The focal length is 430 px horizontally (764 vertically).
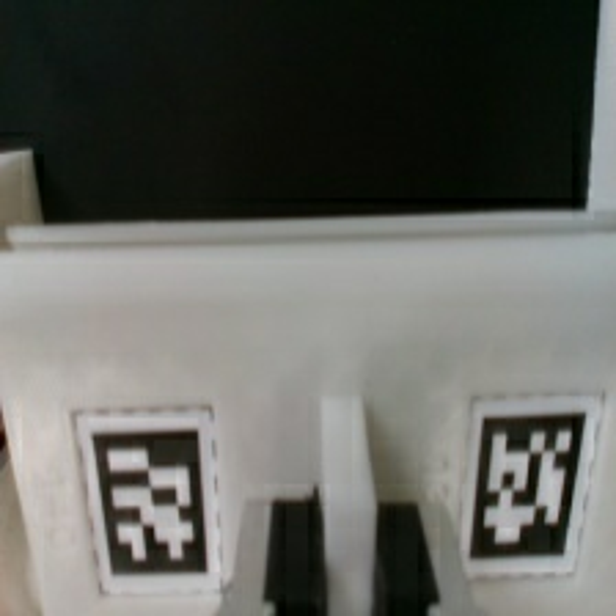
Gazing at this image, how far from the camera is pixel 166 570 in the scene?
115mm

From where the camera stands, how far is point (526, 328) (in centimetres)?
10.1

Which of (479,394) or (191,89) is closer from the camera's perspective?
(479,394)

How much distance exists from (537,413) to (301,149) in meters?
0.08

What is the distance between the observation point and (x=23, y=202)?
0.13 metres

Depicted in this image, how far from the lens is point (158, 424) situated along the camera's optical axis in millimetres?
106

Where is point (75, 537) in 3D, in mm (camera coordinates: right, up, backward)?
(-61, -34, -113)

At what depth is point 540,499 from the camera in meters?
0.11

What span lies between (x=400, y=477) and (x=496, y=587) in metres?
0.03

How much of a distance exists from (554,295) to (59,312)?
0.11 meters

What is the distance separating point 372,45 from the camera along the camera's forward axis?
13.0 cm

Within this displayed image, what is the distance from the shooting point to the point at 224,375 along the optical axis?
0.339 ft

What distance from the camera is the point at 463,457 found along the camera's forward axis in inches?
4.27

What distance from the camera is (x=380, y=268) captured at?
0.322 feet

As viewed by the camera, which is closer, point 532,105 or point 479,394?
point 479,394

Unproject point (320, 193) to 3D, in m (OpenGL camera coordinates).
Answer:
(0.003, 0.020, -0.138)

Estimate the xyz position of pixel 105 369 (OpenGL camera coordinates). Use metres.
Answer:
(-0.049, -0.009, -0.103)

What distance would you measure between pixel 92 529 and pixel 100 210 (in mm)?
57

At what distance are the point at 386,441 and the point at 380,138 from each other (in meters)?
0.06
